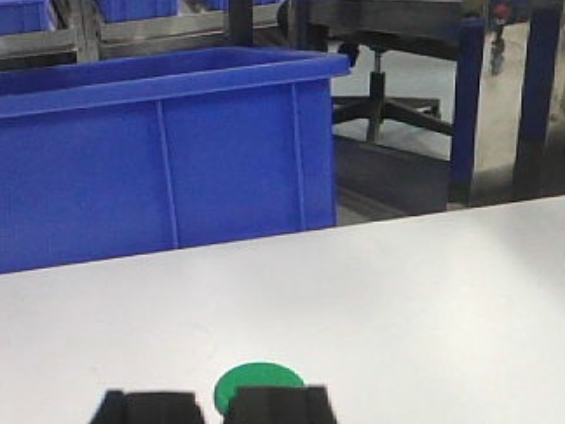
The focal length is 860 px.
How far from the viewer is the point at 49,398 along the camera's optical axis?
0.444 meters

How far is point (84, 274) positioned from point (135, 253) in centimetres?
5.2

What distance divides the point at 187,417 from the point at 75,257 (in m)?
0.519

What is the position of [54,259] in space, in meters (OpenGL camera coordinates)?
(-0.161, -0.034, -0.600)

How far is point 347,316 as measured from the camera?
519 mm

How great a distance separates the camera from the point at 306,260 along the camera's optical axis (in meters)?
0.591

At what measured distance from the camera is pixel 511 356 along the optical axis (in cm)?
47.5

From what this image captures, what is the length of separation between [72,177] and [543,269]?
320 millimetres

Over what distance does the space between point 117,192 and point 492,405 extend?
0.983ft

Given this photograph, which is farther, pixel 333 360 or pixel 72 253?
pixel 72 253

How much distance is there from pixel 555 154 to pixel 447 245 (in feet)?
0.615

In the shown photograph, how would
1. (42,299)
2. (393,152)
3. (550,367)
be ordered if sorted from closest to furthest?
1. (550,367)
2. (42,299)
3. (393,152)

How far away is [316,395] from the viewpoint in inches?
4.31

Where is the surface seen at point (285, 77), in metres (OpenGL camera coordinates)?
(0.002, 0.096, -0.616)

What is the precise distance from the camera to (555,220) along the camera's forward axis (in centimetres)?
64.1

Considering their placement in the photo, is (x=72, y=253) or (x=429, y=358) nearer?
(x=429, y=358)

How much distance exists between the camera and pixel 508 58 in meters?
0.657

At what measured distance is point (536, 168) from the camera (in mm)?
741

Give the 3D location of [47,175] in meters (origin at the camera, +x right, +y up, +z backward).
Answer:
(-0.162, 0.025, -0.584)

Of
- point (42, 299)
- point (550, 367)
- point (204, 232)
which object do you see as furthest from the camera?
point (204, 232)

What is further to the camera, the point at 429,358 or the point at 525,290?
the point at 525,290

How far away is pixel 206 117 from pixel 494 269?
0.727ft

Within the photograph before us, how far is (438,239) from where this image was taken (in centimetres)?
61.8
